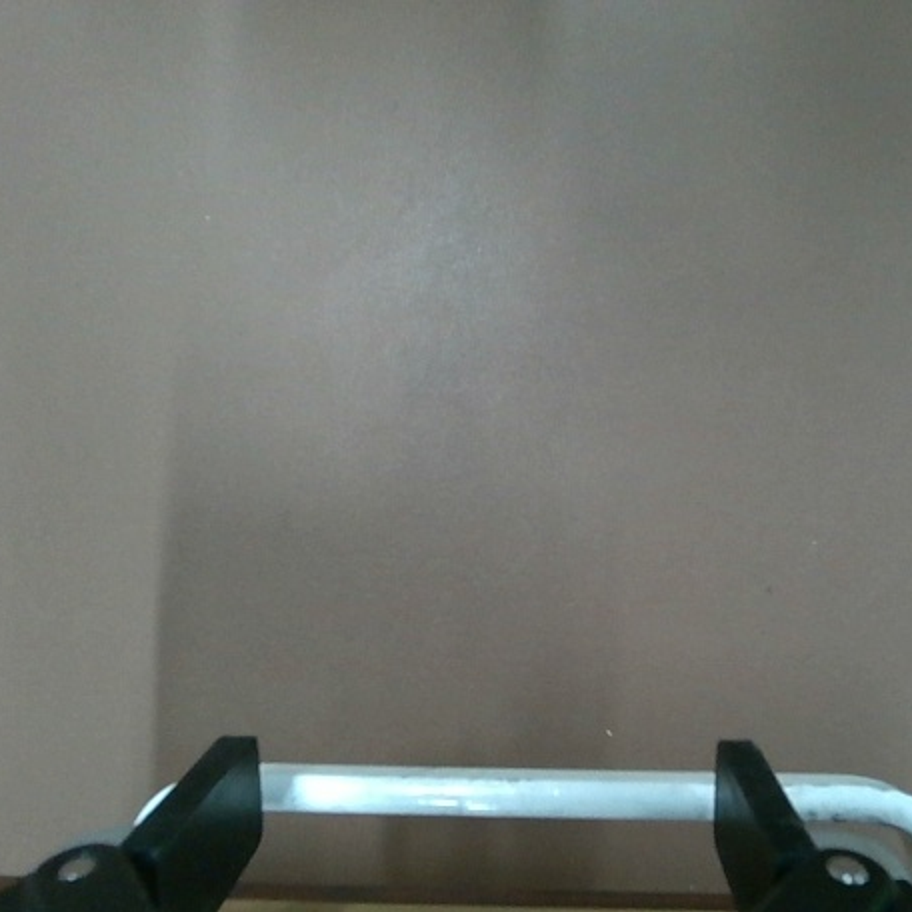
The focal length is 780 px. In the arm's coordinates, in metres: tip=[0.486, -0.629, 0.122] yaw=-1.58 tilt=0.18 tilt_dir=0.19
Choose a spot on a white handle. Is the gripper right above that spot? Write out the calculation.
White handle: pixel (571, 793)
Where the gripper would land: (487, 781)
Gap right in the image ≈ 0.018 m
Gap up in the image ≈ -0.003 m
Image right, in the arm's axes = (cos(yaw), sin(yaw)) = (cos(-1.58), sin(-1.58)) = (-0.009, -1.000)
Image up, in the arm's axes = (-sin(yaw), cos(yaw)) = (1.000, -0.009)
Move = gap right * image right + gap up * image up = 0.018 * (-0.009, -1.000) + (-0.003) * (1.000, -0.009) = (-0.003, -0.018) m
New position = tip + move = (0.486, -0.629) + (-0.003, -0.018) = (0.483, -0.647) m
Length of the move = sqrt((-0.003)^2 + (-0.018)^2) = 0.018 m
Lined up (within 0.02 m)? 0.018 < 0.02, so yes
